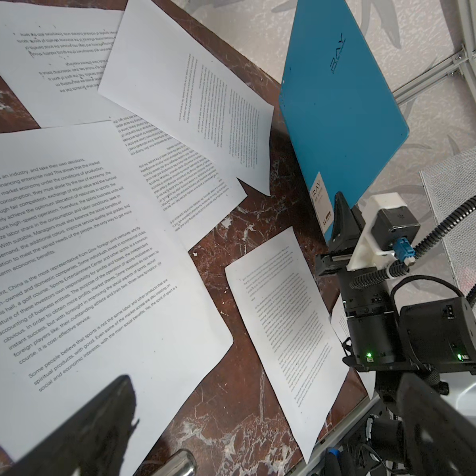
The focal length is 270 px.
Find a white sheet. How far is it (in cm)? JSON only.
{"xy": [165, 78], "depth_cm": 39.4}
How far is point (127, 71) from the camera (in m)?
0.35
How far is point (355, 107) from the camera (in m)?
0.31
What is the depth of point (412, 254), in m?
0.24
